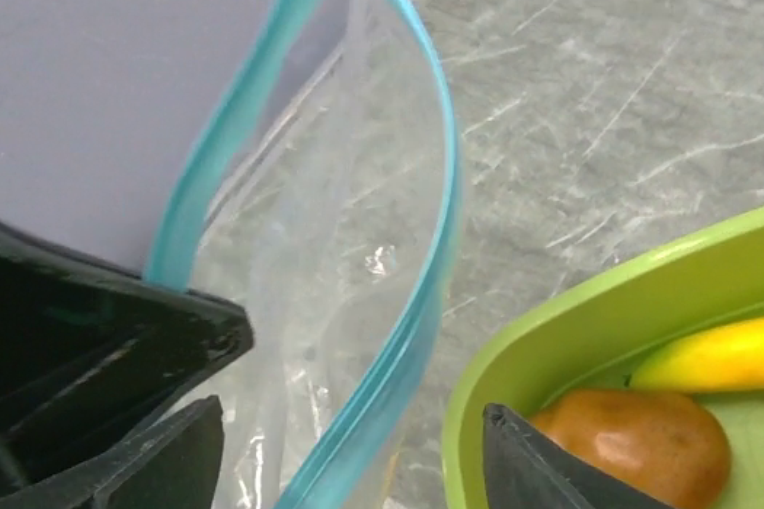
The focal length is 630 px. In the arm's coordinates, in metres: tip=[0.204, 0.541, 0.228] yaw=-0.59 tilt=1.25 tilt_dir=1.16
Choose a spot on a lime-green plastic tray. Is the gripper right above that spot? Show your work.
Lime-green plastic tray: at (674, 262)
Where the gripper would land: (554, 491)
Error right in the image ≈ 0.073 m
Error up in the image ≈ 0.079 m
Image right, in the arm's axes = (cos(yaw), sin(yaw)) = (cos(-0.59), sin(-0.59)) = (0.831, -0.556)
Image up, in the arm's axes = (-sin(yaw), cos(yaw)) = (0.556, 0.831)
Move = error right × image right + error up × image up = 0.073 × (0.831, -0.556) + 0.079 × (0.556, 0.831) = (0.105, 0.025) m
Goal = tip + move = (0.204, 0.541) + (0.105, 0.025) = (0.309, 0.566) m
Length of the move = √(0.105² + 0.025²) = 0.108 m
Lined up (within 0.02 m)? 0.108 ≥ 0.02, so no
